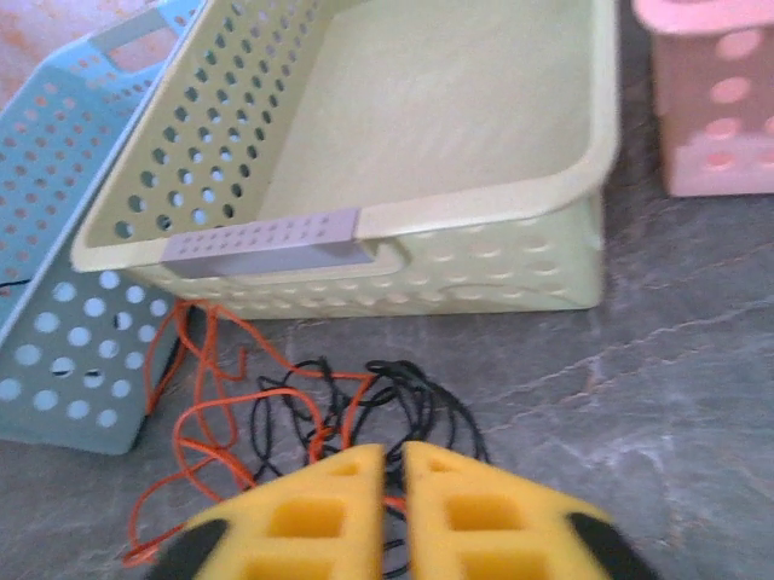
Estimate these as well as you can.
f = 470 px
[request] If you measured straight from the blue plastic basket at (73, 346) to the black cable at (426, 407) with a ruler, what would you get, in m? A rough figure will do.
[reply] ~0.16 m
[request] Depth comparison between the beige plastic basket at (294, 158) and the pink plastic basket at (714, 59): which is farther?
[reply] the beige plastic basket
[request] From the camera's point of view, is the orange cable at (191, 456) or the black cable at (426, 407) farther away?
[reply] the orange cable
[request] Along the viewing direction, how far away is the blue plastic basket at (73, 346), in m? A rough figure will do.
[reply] ~0.21 m
